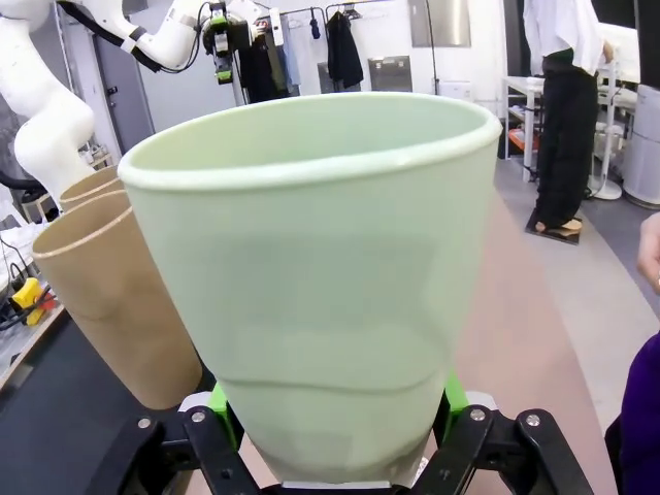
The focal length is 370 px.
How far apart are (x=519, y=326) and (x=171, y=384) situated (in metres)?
0.28

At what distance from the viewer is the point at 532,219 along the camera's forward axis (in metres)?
1.93

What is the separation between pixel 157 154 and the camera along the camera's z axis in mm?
84

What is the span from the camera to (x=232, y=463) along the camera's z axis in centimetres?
7.8

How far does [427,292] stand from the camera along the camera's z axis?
0.06 metres

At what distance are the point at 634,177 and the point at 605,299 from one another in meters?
1.25

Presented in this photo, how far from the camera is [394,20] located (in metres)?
3.03

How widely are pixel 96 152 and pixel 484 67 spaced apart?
371.0 centimetres

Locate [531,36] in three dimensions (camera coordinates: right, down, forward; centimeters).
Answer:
(109.6, -123.7, 163.0)

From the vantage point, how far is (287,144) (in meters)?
0.11

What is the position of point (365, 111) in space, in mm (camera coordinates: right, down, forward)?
(9, -42, 101)

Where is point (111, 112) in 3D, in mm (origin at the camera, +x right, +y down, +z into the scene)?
(-2885, -1874, 3983)

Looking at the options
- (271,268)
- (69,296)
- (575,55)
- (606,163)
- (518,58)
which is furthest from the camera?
(518,58)

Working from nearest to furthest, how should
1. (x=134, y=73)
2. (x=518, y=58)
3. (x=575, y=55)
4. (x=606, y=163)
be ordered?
(x=575, y=55)
(x=606, y=163)
(x=518, y=58)
(x=134, y=73)

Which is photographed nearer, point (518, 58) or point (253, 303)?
point (253, 303)

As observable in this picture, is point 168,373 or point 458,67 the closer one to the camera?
point 168,373

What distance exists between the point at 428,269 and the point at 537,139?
278.4 cm

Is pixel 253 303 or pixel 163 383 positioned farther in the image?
pixel 163 383

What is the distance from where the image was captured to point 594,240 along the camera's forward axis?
5.682 ft

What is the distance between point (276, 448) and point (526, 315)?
27.5 centimetres

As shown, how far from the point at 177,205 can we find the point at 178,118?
14.420 feet

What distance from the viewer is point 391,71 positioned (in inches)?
131.60

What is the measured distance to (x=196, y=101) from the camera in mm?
3657
